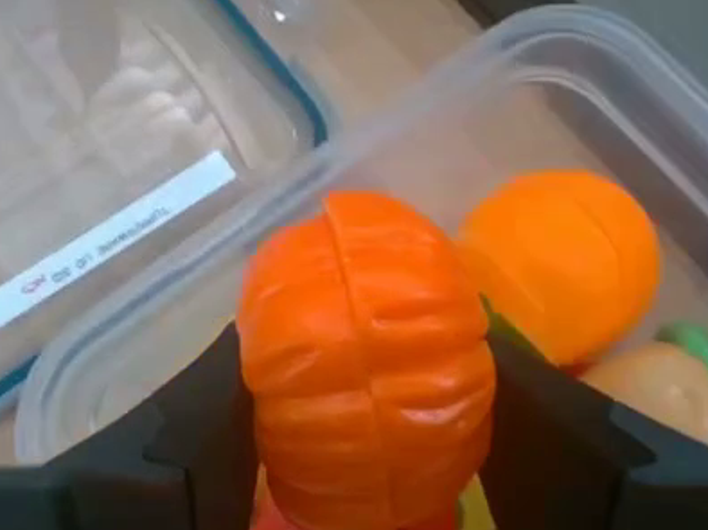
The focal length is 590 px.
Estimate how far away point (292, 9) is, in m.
0.214
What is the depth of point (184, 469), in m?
0.057
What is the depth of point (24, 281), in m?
0.196
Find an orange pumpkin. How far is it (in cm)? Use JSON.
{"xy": [369, 363], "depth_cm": 8.2}
